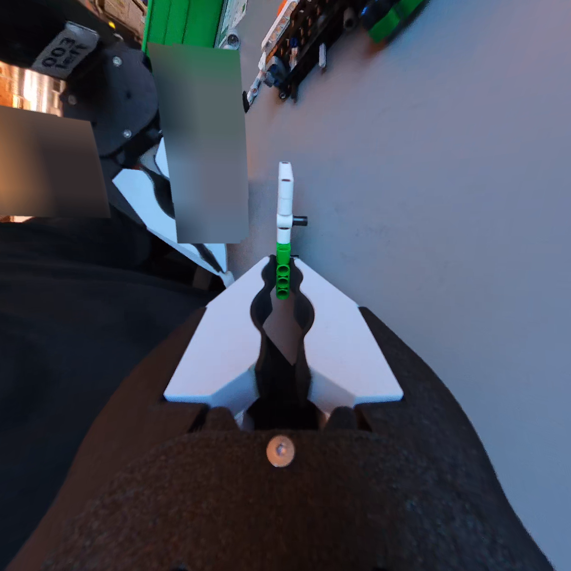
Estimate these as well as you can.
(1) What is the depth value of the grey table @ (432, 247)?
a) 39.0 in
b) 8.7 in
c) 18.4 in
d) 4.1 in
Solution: d)
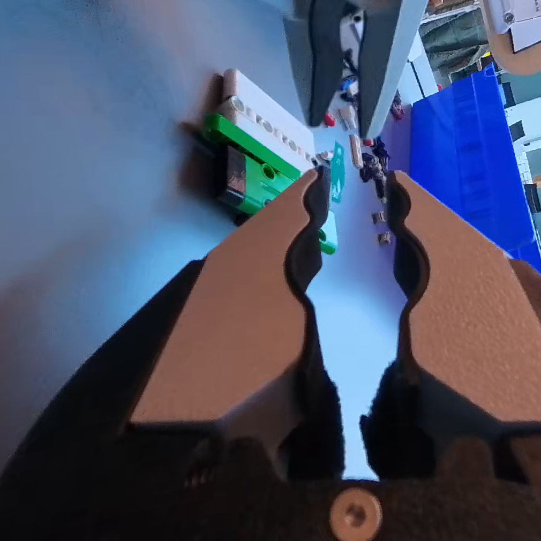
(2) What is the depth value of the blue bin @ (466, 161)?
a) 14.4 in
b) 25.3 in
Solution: a)
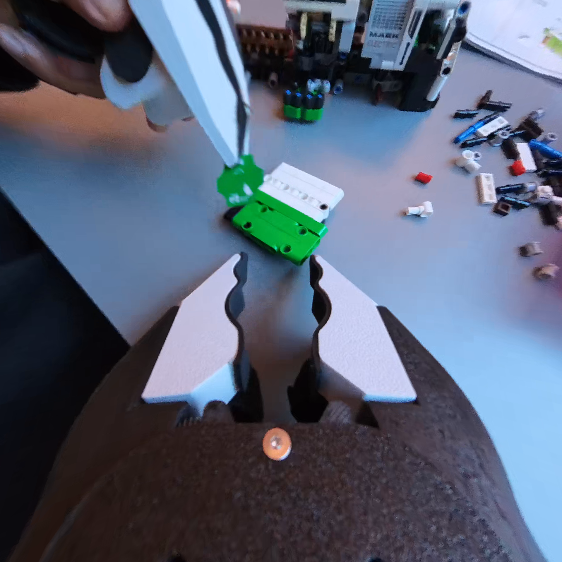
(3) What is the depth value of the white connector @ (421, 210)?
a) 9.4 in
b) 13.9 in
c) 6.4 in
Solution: c)
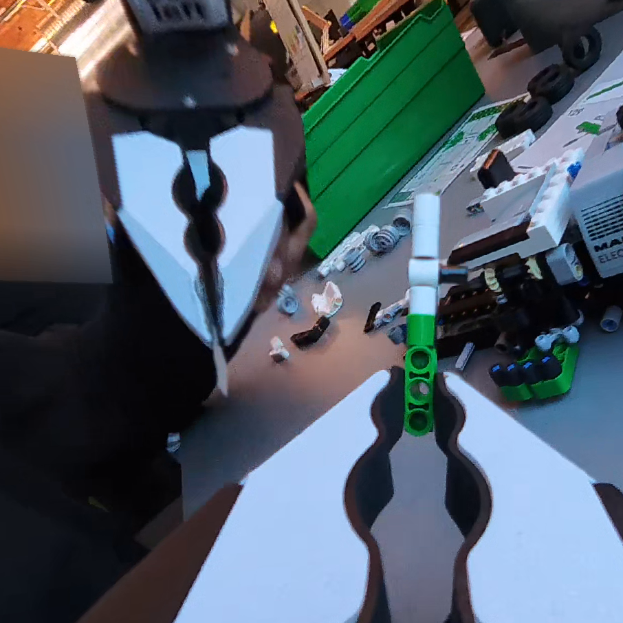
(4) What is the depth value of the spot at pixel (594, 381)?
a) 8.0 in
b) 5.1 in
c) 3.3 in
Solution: a)
